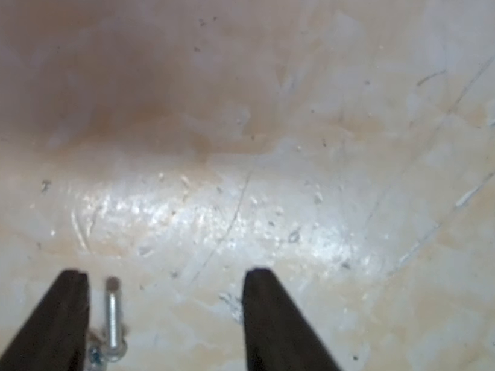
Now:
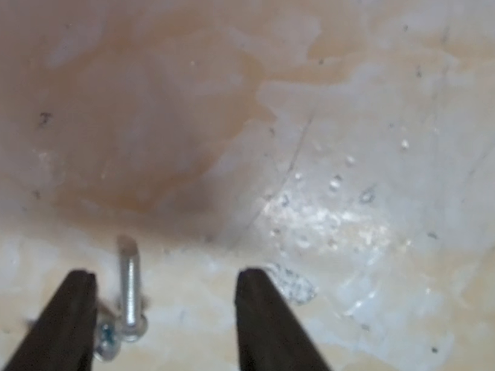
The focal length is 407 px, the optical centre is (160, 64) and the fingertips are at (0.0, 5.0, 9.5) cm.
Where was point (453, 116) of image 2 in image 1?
[352, 175]
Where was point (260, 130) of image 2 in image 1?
[211, 189]
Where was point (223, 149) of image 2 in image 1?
[183, 205]
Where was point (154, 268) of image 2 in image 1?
[133, 301]
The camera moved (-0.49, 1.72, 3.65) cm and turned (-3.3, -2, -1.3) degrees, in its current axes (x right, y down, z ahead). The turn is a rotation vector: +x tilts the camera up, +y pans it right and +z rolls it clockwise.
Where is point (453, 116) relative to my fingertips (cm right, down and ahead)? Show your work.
In image 1: (352, 175)
Lens distortion: small
With the camera's turn undone = (352, 175) rotated by (3.3, 2, 1.3) degrees = (364, 156)
Shift in x = 364 - 453 = -89 px
Pixels from centre = 364 - 160 = 204 px
Depth = (focal length * move right - pixels from centre * move ahead) / shift = (407 * (-0.49) - 204 * 3.65) / (-89) = (-199.43 - 744.6) / (-89) = -944.03 / (-89) = 10.6 cm
Right of the camera = (x - centre x) * depth / focal length = (453 - 160) * 10.6 / 407 = 7.6 cm
Down from the camera = (y - centre y) * depth / focal length = (116 - 64) * 10.6 / 407 = 1.4 cm
From the fingertips = (right, down, depth) - fingertips = (7.6, 1.4, 10.6) - (0.0, 5.0, 9.5) = (7.6, -3.6, 1.1) cm
Between the fingers? no
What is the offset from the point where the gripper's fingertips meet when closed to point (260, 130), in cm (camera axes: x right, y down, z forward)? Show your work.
In image 1: (211, 189)
Lens distortion: small
With the camera's turn undone = (211, 189) rotated by (3.3, 2, 1.3) degrees = (222, 166)
Shift in x = 222 - 260 = -38 px
Pixels from centre = 222 - 160 = 62 px
Depth = (focal length * move right - pixels from centre * move ahead) / shift = (407 * (-0.49) - 62 * 3.65) / (-38) = (-199.43 - 226.3) / (-38) = -425.73 / (-38) = 11.2 cm
Right of the camera = (x - centre x) * depth / focal length = (260 - 160) * 11.2 / 407 = 2.8 cm
Down from the camera = (y - centre y) * depth / focal length = (130 - 64) * 11.2 / 407 = 1.8 cm
From the fingertips = (right, down, depth) - fingertips = (2.8, 1.8, 11.2) - (0.0, 5.0, 9.5) = (2.8, -3.2, 1.7) cm
Between the fingers? no
